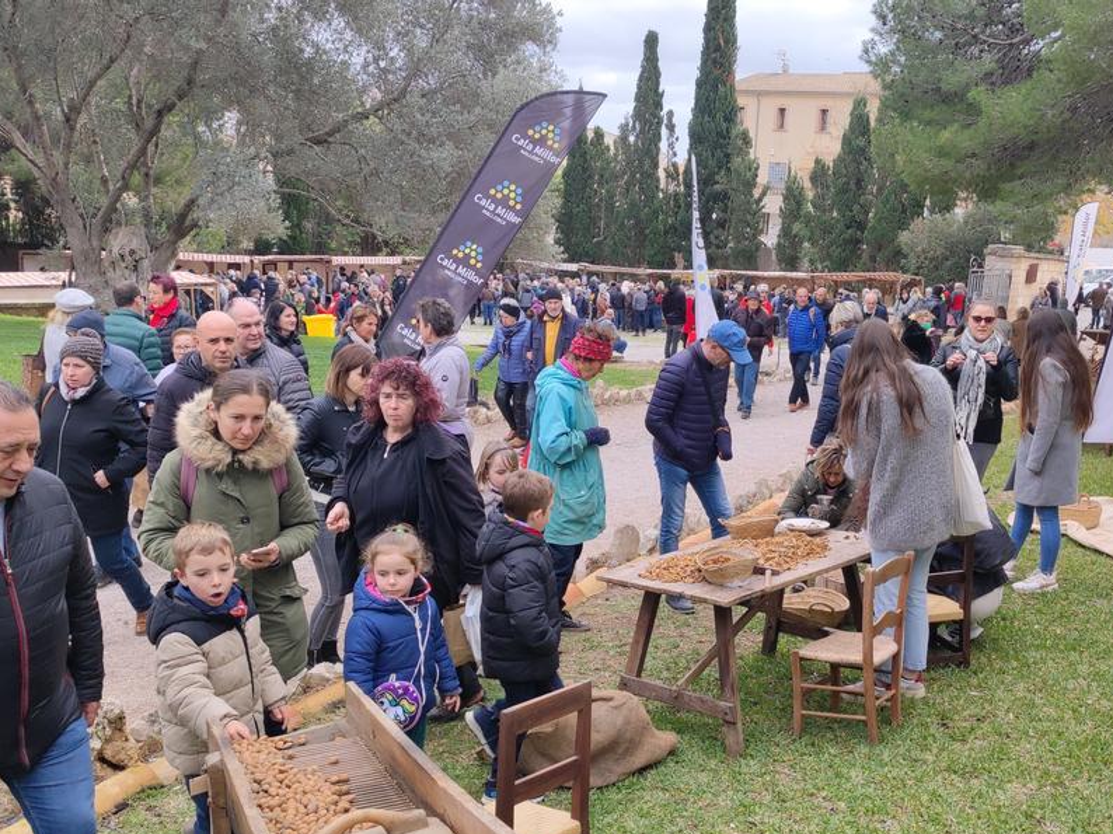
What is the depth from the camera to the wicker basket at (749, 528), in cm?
582.4
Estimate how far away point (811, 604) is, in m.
5.97
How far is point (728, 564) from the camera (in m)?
4.86
